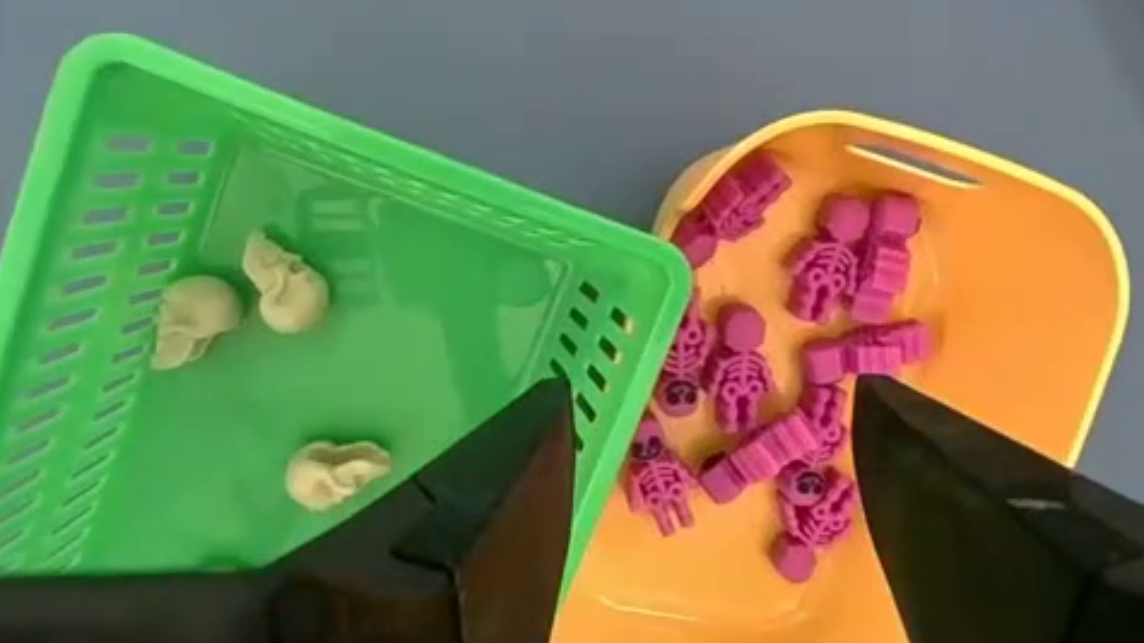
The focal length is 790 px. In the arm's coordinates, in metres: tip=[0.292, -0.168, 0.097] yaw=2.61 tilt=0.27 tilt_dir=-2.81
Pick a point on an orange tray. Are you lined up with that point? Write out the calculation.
Orange tray: pixel (692, 636)
Where the gripper would land: (649, 354)
Offset right in the image ≈ 0.024 m
Offset up in the image ≈ -0.095 m
Image right, in the arm's axes = (cos(yaw), sin(yaw)) = (cos(2.61), sin(2.61)) = (-0.862, 0.507)
Image up, in the arm's axes = (-sin(yaw), cos(yaw)) = (-0.507, -0.862)
Move = offset right × image right + offset up × image up = 0.024 × (-0.862, 0.507) + (-0.095) × (-0.507, -0.862) = (0.027, 0.094) m
New position = tip + move = (0.292, -0.168) + (0.027, 0.094) = (0.319, -0.074) m
Distance to move = √(0.027² + 0.094²) = 0.098 m
Lined up (within 0.02 m)? 0.098 ≥ 0.02, so no
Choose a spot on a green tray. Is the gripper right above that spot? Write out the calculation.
Green tray: pixel (114, 461)
Where the gripper would land: (649, 354)
Offset right in the image ≈ -0.118 m
Offset up in the image ≈ -0.031 m
Image right, in the arm's axes = (cos(yaw), sin(yaw)) = (cos(2.61), sin(2.61)) = (-0.862, 0.507)
Image up, in the arm's axes = (-sin(yaw), cos(yaw)) = (-0.507, -0.862)
Move = offset right × image right + offset up × image up = -0.118 × (-0.862, 0.507) + (-0.031) × (-0.507, -0.862) = (0.117, -0.033) m
New position = tip + move = (0.292, -0.168) + (0.117, -0.033) = (0.409, -0.201) m
Distance to move = √(0.117² + (-0.033)²) = 0.122 m
Lined up (within 0.02 m)? 0.122 ≥ 0.02, so no
